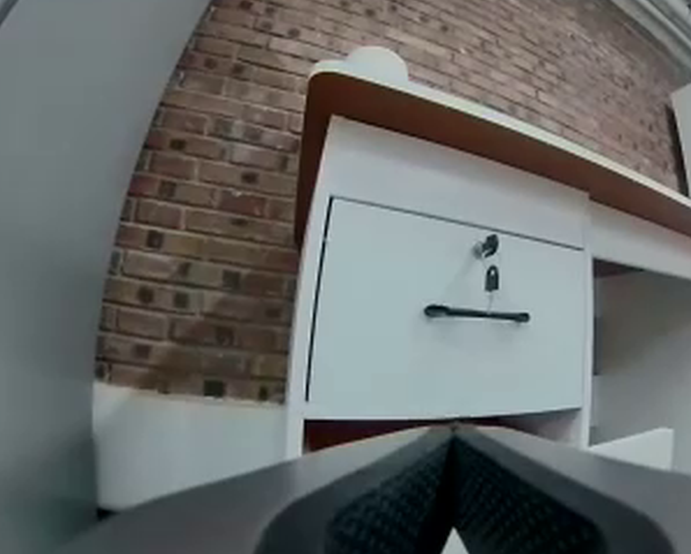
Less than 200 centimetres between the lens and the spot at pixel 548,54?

Yes.

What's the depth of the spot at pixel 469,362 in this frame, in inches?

11.9 inches.

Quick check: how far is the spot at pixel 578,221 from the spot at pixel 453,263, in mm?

183 millimetres.

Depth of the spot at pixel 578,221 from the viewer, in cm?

34.6 centimetres.

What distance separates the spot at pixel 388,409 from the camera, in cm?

28.6 centimetres.

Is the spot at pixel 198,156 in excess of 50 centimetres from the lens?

Yes.

